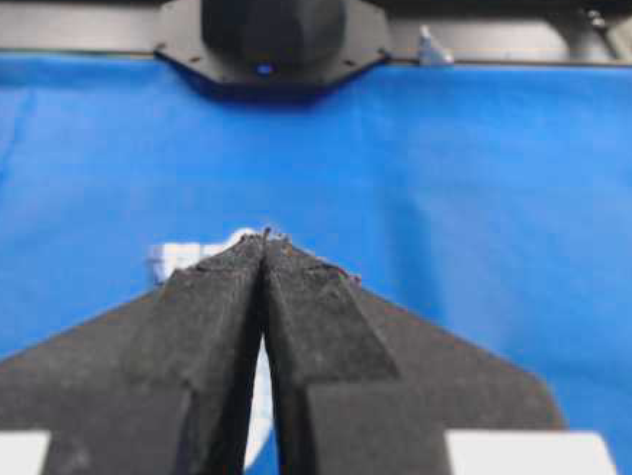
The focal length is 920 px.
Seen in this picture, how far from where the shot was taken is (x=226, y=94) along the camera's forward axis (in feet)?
2.705

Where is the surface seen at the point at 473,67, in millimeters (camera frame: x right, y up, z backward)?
(146, 158, -866)

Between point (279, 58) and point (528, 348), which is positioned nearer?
point (528, 348)

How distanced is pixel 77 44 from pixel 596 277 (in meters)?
0.530

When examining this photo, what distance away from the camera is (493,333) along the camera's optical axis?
0.146 meters

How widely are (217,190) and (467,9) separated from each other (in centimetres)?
45.1

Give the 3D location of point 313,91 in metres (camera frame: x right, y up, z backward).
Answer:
(-0.003, 0.131, -0.827)

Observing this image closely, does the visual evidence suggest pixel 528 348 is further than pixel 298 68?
No

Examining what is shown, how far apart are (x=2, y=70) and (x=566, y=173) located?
503 mm

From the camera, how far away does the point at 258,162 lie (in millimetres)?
741

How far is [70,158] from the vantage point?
73.2 centimetres

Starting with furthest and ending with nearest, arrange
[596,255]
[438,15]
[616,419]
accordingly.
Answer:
[438,15]
[596,255]
[616,419]

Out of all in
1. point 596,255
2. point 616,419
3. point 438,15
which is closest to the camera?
point 616,419

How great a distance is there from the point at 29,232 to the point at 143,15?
0.377 meters

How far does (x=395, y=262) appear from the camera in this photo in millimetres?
640

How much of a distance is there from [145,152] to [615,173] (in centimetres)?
38.1

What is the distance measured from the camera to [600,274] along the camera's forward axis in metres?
0.646

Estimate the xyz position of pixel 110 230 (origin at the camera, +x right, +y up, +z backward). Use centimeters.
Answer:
(-14.8, 0.5, -65.4)

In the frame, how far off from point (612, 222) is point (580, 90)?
0.203m

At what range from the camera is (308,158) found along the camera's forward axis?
75.2 centimetres

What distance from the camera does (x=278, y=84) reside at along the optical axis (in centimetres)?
81.3

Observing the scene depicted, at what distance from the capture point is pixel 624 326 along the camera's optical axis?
11.3cm
